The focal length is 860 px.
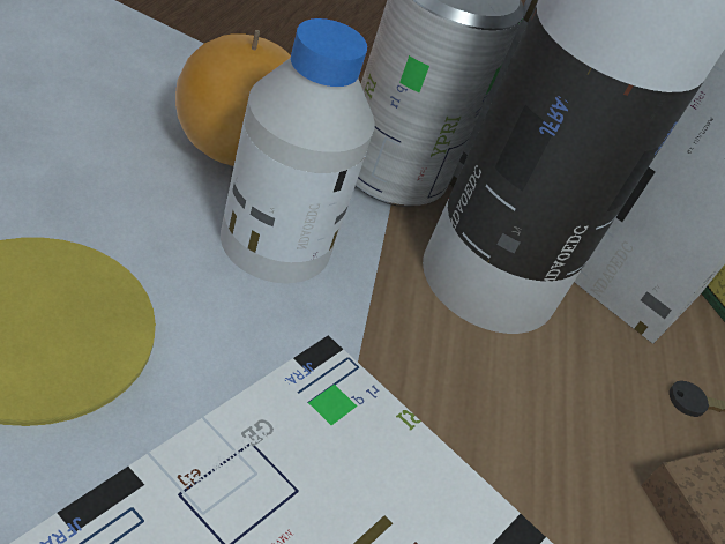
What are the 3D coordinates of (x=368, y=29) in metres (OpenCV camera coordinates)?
(0.015, -0.575, 2.030)

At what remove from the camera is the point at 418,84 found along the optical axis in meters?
0.42

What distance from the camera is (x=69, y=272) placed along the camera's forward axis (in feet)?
1.25

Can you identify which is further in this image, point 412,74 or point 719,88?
point 412,74

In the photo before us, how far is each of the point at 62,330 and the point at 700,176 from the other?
296mm

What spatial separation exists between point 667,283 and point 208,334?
0.23 metres

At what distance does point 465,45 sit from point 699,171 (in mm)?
125

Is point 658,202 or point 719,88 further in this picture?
point 658,202

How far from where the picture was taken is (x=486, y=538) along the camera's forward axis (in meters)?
0.35

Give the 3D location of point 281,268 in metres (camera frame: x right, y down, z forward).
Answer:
(-0.039, -0.002, 0.410)

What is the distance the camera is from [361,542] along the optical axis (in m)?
0.33

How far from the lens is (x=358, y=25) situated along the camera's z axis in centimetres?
202.8

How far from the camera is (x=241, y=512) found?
0.33 m

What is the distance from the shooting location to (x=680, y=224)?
1.376ft

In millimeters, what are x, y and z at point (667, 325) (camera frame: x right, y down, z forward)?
(160, 28, 447)

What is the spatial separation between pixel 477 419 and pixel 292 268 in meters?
0.11

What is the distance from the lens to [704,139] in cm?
39.4

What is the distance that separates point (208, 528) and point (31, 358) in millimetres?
101

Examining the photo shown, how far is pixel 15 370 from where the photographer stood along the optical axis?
1.117ft

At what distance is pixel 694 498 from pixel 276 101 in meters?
0.24
